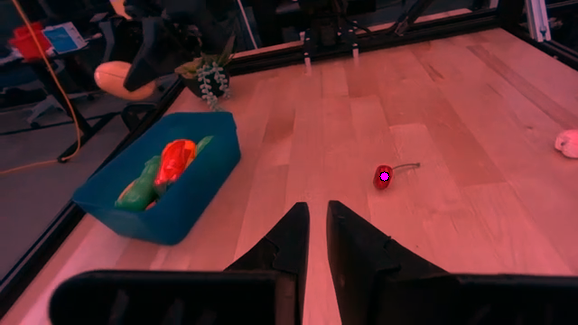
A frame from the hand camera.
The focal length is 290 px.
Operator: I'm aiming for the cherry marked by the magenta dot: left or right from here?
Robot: right
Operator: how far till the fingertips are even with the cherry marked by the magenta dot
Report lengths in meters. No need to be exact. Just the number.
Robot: 0.20
